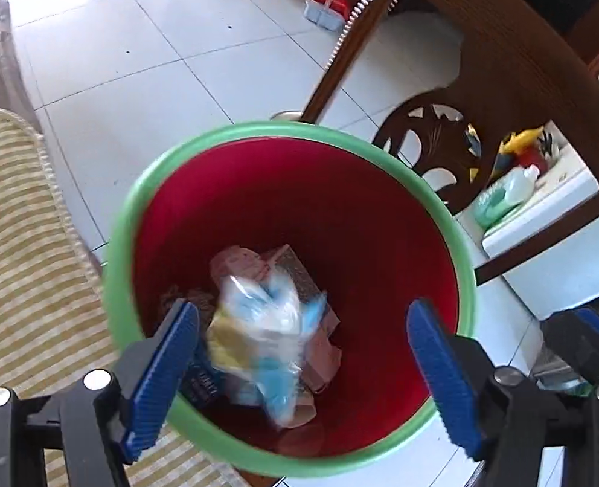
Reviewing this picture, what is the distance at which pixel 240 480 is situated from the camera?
19.2cm

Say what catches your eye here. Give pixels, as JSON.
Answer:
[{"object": "blurred blue-and-white plastic wrapper", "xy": [269, 337]}]

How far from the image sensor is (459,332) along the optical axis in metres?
0.239

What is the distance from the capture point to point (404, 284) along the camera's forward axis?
30.8 cm

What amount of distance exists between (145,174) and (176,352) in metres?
0.139

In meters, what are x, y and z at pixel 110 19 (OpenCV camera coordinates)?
(-0.849, -0.967, 1.271)

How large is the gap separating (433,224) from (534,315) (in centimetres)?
151.8

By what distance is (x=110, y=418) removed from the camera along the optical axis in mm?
68

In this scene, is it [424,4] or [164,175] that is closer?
[164,175]

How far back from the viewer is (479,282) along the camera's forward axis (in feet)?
1.557

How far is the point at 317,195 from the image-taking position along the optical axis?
1.040ft

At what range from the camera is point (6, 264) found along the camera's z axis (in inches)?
7.55

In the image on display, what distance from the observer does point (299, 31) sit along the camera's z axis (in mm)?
1645

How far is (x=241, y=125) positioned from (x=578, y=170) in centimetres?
130.7

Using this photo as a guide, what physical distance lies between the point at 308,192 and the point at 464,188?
0.825 ft

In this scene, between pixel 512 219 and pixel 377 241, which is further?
pixel 512 219

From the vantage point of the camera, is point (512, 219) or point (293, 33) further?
point (293, 33)

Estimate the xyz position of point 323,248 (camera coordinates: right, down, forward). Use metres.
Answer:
(0.024, 0.005, 0.369)
